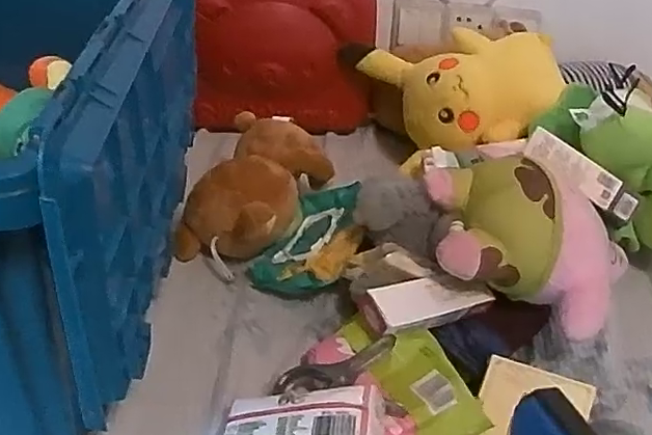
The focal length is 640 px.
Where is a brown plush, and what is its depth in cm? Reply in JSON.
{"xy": [270, 137], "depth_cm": 71.2}
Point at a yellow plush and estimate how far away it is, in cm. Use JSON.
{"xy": [471, 96], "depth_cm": 73.0}
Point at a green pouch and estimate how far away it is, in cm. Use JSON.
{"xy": [413, 372], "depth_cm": 50.1}
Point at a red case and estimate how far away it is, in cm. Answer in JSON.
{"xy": [275, 25], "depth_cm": 82.2}
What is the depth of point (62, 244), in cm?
30.3
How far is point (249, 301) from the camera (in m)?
0.637
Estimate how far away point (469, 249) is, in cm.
52.0
